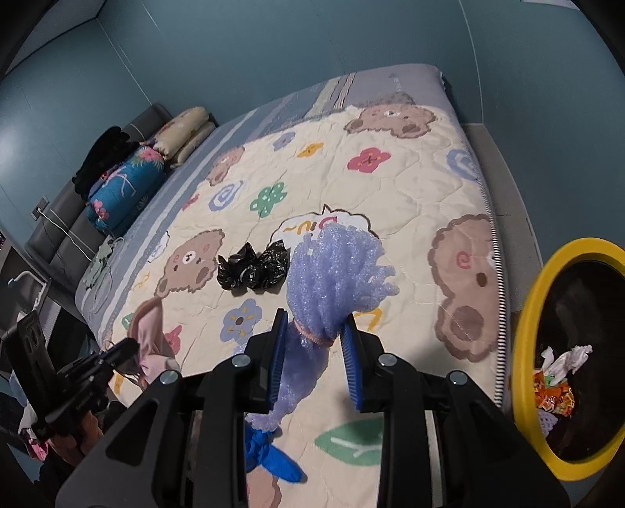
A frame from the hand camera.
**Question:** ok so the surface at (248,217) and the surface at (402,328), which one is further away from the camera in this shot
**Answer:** the surface at (248,217)

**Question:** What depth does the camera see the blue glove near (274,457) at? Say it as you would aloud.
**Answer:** one hundred eighty-one millimetres

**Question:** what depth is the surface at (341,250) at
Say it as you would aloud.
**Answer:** ninety-eight millimetres

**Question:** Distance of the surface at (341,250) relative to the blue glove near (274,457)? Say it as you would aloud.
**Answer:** two hundred thirty-eight millimetres

